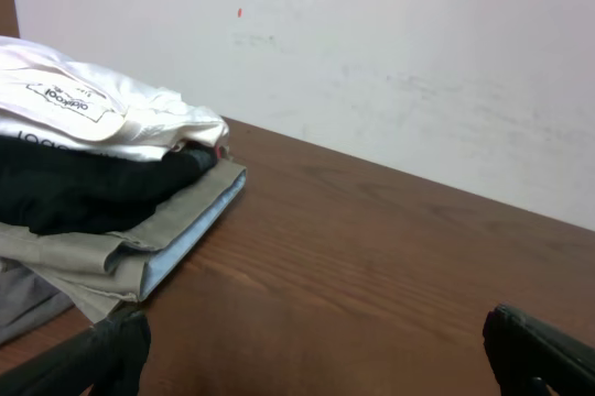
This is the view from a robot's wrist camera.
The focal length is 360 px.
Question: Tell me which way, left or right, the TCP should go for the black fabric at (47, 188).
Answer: left

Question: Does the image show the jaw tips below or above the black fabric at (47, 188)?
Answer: below

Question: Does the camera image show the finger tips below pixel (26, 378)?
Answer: no

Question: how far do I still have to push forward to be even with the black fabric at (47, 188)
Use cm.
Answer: approx. 14.2 cm

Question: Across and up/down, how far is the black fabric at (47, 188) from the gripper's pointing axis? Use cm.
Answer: left: 17.9 cm / down: 2.5 cm

